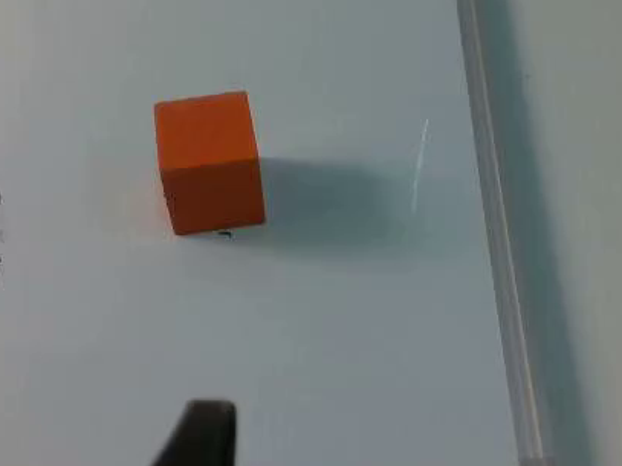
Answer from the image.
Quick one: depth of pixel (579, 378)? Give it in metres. 0.428 metres
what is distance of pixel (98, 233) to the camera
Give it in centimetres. 48.8 centimetres
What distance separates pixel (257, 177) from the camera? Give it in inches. 17.9 inches
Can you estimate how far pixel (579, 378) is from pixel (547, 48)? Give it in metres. 0.227 metres
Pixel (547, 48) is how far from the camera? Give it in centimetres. 56.8 centimetres
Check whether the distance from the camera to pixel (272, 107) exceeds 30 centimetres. Yes
